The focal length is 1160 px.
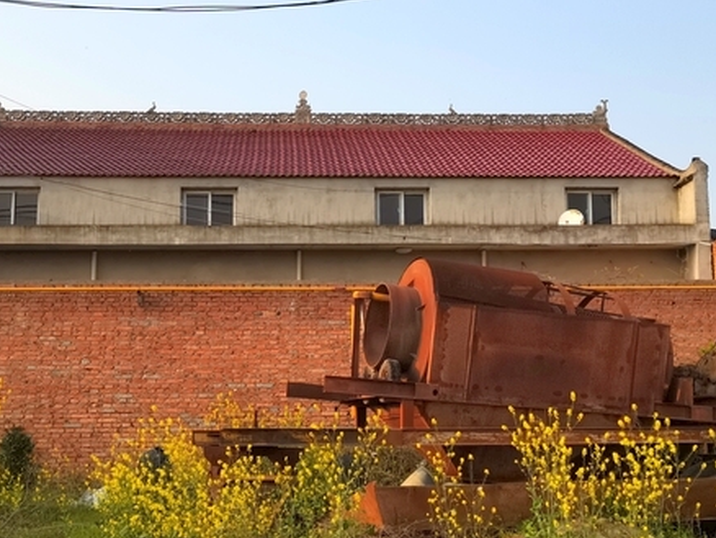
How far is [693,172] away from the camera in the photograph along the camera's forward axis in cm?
2709

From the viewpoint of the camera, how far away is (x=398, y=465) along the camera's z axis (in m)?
10.6

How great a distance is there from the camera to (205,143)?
1171 inches

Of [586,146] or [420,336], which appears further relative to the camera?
[586,146]

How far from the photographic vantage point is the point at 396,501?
932cm

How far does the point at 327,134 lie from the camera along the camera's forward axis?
1213 inches

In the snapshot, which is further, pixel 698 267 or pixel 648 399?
pixel 698 267

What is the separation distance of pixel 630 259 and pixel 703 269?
1811 millimetres

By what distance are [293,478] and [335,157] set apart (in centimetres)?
1940

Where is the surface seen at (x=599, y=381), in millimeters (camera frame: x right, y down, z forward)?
(2355, 1090, 11381)

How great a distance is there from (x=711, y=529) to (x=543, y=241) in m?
16.6

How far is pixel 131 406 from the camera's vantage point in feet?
53.3

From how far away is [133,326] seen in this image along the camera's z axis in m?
16.4

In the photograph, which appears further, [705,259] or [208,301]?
[705,259]

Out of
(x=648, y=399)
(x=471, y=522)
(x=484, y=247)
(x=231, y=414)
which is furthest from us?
(x=484, y=247)

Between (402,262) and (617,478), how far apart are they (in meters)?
17.6

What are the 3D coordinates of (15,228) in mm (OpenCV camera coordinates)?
(-7688, -936, 26111)

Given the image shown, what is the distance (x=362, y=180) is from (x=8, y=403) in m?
13.3

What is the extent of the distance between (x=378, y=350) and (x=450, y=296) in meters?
0.97

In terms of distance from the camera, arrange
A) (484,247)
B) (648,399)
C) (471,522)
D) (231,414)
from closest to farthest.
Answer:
(471,522) < (648,399) < (231,414) < (484,247)

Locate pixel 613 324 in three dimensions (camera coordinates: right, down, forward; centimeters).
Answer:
(252, 54, 1143)

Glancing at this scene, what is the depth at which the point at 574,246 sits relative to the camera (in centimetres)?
2679

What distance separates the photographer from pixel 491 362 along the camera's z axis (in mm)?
10922
